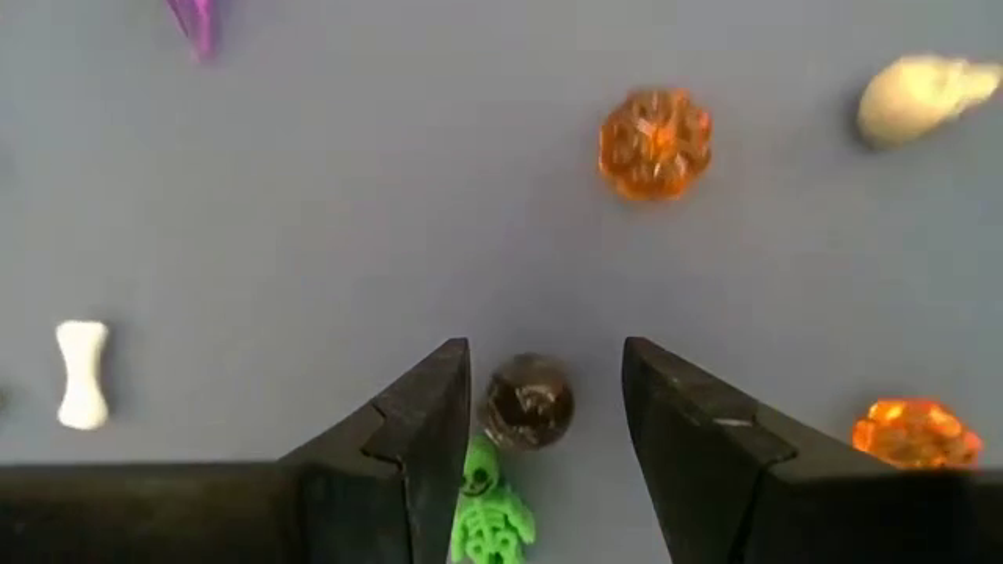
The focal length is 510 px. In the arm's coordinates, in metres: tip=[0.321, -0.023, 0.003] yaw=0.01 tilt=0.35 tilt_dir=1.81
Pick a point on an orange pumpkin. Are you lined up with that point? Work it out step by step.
Orange pumpkin: pixel (655, 141)
Spot straight below the gripper: (548, 367)
Error right in the image ≈ 0.022 m
Error up in the image ≈ 0.047 m
Image right, in the arm's axes = (cos(yaw), sin(yaw)) = (cos(0.01), sin(0.01)) = (1.000, 0.010)
Image up, in the arm's axes = (-sin(yaw), cos(yaw)) = (-0.010, 1.000)
Move = error right · image right + error up · image up = 0.022 · (1.000, 0.010) + 0.047 · (-0.010, 1.000) = (0.022, 0.047) m
New position = tip + move = (0.321, -0.023) + (0.022, 0.047) = (0.343, 0.024) m
Length of the move = √(0.022² + 0.047²) = 0.052 m
Lined up (within 0.02 m)? 0.052 ≥ 0.02, so no
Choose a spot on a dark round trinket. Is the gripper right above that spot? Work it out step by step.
Dark round trinket: pixel (527, 401)
Spot straight below the gripper: (548, 367)
Error right in the image ≈ -0.004 m
Error up in the image ≈ -0.006 m
Image right, in the arm's axes = (cos(yaw), sin(yaw)) = (cos(0.01), sin(0.01)) = (1.000, 0.010)
Image up, in the arm's axes = (-sin(yaw), cos(yaw)) = (-0.010, 1.000)
Move = error right · image right + error up · image up = -0.004 · (1.000, 0.010) + (-0.006) · (-0.010, 1.000) = (-0.004, -0.006) m
New position = tip + move = (0.321, -0.023) + (-0.004, -0.006) = (0.317, -0.029) m
Length of the move = √((-0.004)² + (-0.006)²) = 0.007 m
Lined up (within 0.02 m)? 0.007 < 0.02, so yes
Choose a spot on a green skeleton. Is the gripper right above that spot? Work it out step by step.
Green skeleton: pixel (492, 517)
Spot straight below the gripper: (548, 367)
Error right in the image ≈ -0.012 m
Error up in the image ≈ -0.033 m
Image right, in the arm's axes = (cos(yaw), sin(yaw)) = (cos(0.01), sin(0.01)) = (1.000, 0.010)
Image up, in the arm's axes = (-sin(yaw), cos(yaw)) = (-0.010, 1.000)
Move = error right · image right + error up · image up = -0.012 · (1.000, 0.010) + (-0.033) · (-0.010, 1.000) = (-0.012, -0.033) m
New position = tip + move = (0.321, -0.023) + (-0.012, -0.033) = (0.309, -0.056) m
Length of the move = √((-0.012)² + (-0.033)²) = 0.035 m
Lined up (within 0.02 m)? 0.035 ≥ 0.02, so no
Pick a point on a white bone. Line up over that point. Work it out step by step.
White bone: pixel (82, 373)
Spot straight below the gripper: (548, 367)
Error right in the image ≈ -0.110 m
Error up in the image ≈ -0.004 m
Image right, in the arm's axes = (cos(yaw), sin(yaw)) = (cos(0.01), sin(0.01)) = (1.000, 0.010)
Image up, in the arm's axes = (-sin(yaw), cos(yaw)) = (-0.010, 1.000)
Move = error right · image right + error up · image up = -0.110 · (1.000, 0.010) + (-0.004) · (-0.010, 1.000) = (-0.110, -0.005) m
New position = tip + move = (0.321, -0.023) + (-0.110, -0.005) = (0.211, -0.028) m
Length of the move = √((-0.110)² + (-0.005)²) = 0.110 m
Already lined up (within 0.02 m)? 0.110 ≥ 0.02, so no
